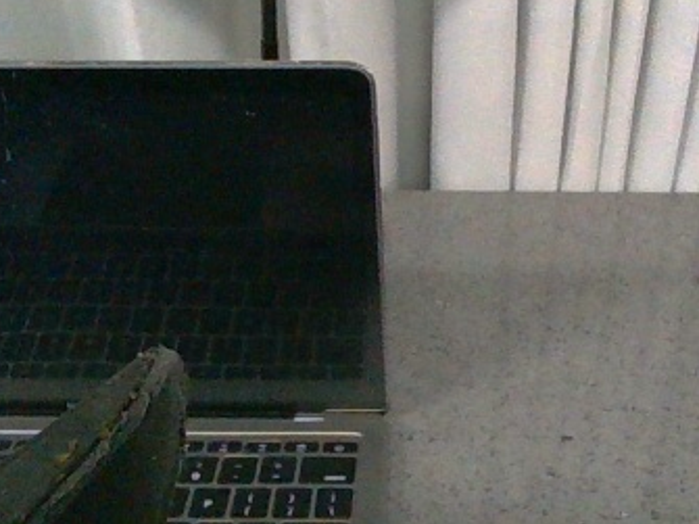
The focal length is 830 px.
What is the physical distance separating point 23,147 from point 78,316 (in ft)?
0.313

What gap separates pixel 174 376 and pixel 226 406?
13.53 inches

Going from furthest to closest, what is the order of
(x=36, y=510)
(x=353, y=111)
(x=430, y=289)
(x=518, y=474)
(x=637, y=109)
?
(x=637, y=109) → (x=430, y=289) → (x=518, y=474) → (x=353, y=111) → (x=36, y=510)

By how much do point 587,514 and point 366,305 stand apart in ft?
0.471

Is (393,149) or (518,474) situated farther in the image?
(393,149)

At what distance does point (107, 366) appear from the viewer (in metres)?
0.416

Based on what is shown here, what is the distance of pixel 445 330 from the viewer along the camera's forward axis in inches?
19.73

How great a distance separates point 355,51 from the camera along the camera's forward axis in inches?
22.34

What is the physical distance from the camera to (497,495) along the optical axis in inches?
15.77

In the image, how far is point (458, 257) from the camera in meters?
0.562

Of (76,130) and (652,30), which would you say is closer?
(76,130)

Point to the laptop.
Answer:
[80,239]

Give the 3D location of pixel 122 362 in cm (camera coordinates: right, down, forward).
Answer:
(-10.7, 4.7, 41.2)

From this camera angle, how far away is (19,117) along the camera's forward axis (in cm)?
31.1

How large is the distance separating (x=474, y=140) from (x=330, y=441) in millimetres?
269

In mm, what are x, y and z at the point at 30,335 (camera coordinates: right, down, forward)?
(-146, 33, 403)

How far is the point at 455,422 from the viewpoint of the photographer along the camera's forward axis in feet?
1.448

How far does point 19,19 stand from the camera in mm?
613
